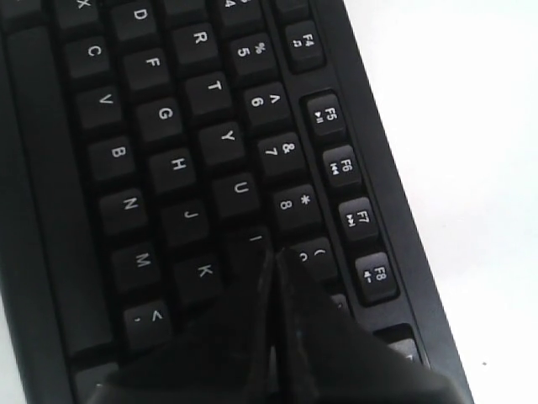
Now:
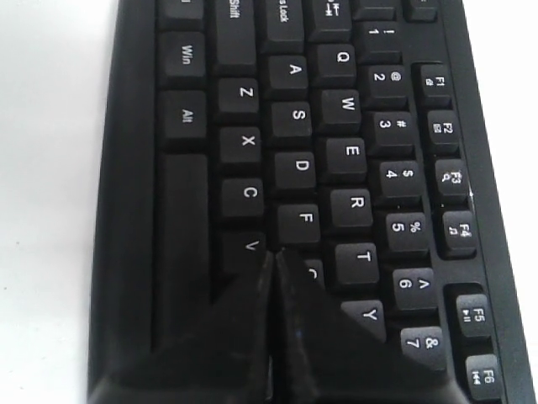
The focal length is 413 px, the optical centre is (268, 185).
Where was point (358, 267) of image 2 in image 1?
[210, 96]
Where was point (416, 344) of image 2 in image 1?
[274, 152]
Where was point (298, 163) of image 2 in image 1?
[136, 13]
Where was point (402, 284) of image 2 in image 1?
[254, 103]
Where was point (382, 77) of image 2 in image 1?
out of view
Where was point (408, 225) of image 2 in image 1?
[253, 48]
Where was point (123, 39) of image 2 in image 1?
out of view
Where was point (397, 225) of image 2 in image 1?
[242, 51]
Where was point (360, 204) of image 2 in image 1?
[203, 38]
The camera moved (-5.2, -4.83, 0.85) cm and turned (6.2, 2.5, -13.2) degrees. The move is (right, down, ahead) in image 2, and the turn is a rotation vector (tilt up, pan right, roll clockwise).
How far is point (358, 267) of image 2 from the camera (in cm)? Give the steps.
In image 1: (210, 96)
Lens distortion: small
With the camera's turn undone = (210, 96) rotated by (-6.2, -2.5, 13.2) degrees = (209, 128)
Parallax in x = 209 - 358 = -149 px
Pixels from centre = 209 - 268 = -59 px
Depth = (focal length × move right - pixels from centre × move ahead) / parallax = (413 × (-5.2) - (-59) × 0.85) / (-149) = (-2147.6 - (-50.15)) / (-149) = -2097.45 / (-149) = 14.1 cm
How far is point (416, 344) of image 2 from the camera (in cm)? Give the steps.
In image 1: (274, 152)
Lens distortion: small
With the camera's turn undone = (274, 152) rotated by (-6.2, -2.5, 13.2) degrees = (258, 197)
Parallax in x = 258 - 416 = -158 px
Pixels from centre = 258 - 268 = -10 px
Depth = (focal length × move right - pixels from centre × move ahead) / parallax = (413 × (-5.2) - (-10) × 0.85) / (-158) = (-2147.6 - (-8.5)) / (-158) = -2139.1 / (-158) = 13.5 cm
